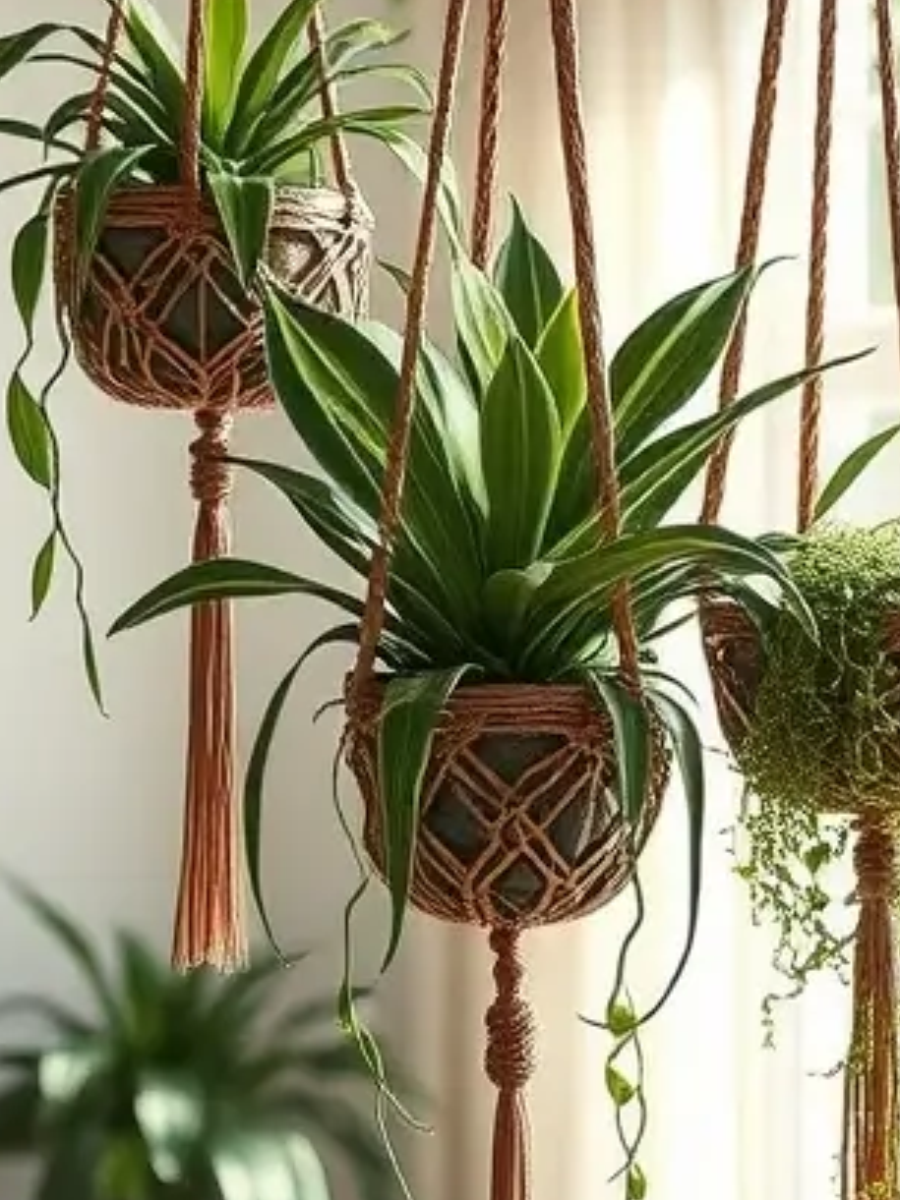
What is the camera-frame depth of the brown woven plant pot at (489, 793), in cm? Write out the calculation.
Opposite edges: (365, 823), (624, 825)
Physical size parallel to the image plane ≈ 10.4 cm
Size in pixels = √((624 - 365)² + (825 - 823)²) = 259 px
Focal length ≈ 3510 px
Distance = focal length · physical size / size in pixels = 3510 · 10.4 / 259 = 140.9 cm
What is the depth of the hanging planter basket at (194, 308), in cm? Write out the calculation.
Opposite edges: (57, 296), (365, 296)
Physical size parallel to the image plane ≈ 14.7 cm
Size in pixels = 365 - 57 = 308 px
Distance = focal length · physical size / size in pixels = 3510 · 14.7 / 308 = 167.5 cm
